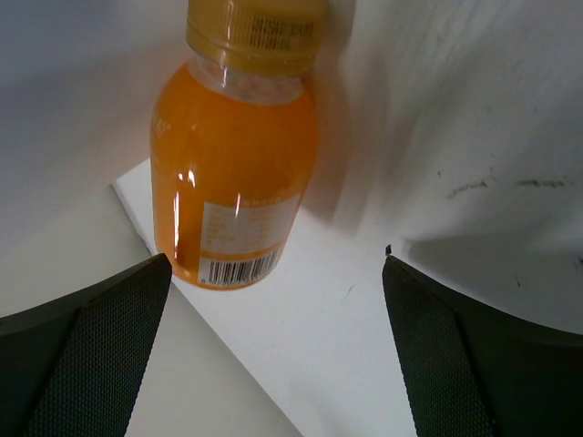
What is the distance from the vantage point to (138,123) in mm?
136

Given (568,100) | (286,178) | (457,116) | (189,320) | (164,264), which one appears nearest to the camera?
(568,100)

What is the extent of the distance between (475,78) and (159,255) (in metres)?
0.12

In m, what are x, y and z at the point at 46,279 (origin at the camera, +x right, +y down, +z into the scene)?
(-0.553, 0.124, 0.794)

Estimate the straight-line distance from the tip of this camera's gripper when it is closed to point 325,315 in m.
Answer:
0.13

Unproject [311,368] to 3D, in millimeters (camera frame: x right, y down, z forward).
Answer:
(22, 155, 382)

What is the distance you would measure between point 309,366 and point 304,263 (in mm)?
198

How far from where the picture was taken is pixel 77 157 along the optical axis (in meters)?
0.13

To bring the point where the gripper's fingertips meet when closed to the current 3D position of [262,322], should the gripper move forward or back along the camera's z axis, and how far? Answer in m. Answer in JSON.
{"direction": "forward", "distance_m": 0.283}

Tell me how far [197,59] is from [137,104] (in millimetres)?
33

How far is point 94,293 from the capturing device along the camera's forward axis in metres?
0.10

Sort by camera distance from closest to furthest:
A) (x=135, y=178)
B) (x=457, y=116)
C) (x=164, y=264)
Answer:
1. (x=457, y=116)
2. (x=164, y=264)
3. (x=135, y=178)

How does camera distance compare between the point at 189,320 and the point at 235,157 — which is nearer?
the point at 235,157

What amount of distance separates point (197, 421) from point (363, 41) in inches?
39.03

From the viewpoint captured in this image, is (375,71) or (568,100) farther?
(375,71)

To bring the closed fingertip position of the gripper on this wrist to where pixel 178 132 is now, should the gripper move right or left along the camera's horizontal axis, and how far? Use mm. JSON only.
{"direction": "left", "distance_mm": 30}

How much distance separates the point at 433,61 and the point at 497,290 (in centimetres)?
8.1

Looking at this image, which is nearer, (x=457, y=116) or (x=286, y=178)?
(x=457, y=116)

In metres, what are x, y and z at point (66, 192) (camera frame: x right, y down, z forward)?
(-0.087, -0.012, 0.135)

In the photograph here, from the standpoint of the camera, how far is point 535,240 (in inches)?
4.06

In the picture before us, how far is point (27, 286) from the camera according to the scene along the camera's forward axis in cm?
77.2

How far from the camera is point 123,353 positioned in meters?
0.11

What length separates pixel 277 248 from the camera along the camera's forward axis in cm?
14.9

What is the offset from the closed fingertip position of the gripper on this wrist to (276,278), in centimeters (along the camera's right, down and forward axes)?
(-0.6, 2.9, 14.9)

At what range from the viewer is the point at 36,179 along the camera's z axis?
120 millimetres

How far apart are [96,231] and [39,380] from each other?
838mm

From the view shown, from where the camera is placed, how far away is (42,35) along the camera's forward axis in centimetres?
9.7
